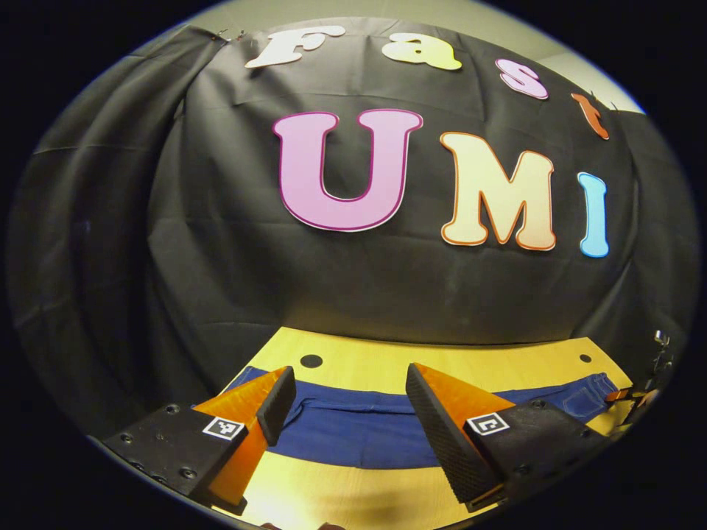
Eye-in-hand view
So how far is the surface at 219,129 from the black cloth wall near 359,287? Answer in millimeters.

Roughly 614mm in a straight line.

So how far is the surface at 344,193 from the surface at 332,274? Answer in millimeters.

Roughly 217mm in a straight line.

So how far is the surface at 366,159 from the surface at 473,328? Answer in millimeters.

Roughly 568mm in a straight line.

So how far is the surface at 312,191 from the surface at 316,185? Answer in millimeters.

Roughly 17mm in a straight line.

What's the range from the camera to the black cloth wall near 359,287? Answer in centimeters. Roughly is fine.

It's about 57cm away.

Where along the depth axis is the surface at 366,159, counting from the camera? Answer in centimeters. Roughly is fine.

48cm from the camera.

